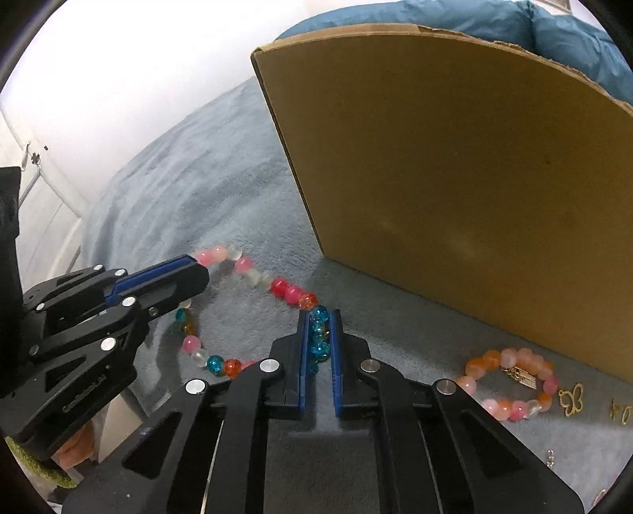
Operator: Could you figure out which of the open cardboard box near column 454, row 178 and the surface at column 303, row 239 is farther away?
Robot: The surface at column 303, row 239 is farther.
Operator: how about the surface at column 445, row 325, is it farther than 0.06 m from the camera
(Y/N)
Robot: Y.
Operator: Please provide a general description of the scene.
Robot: Black gripper jaws with blue edging extend over a soft, grey-blue fabric surface. Strings of colourful beads and small gold charms lie on the fabric, and a large piece of brown cardboard stands behind them. A pale wall and part of a white door are visible in the background.
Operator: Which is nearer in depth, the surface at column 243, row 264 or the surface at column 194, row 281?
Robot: I'd say the surface at column 194, row 281.
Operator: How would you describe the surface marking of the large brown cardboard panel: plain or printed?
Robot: Plain, with no printing
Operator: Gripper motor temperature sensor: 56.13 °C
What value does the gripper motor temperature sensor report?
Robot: The gripper motor temperature sensor reports 56.13 °C.
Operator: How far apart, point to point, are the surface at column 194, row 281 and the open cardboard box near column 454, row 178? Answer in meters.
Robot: That's roughly 0.125 m.
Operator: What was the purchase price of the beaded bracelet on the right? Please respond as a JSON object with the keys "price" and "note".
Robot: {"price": null, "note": "The price cannot be determined from the photo."}
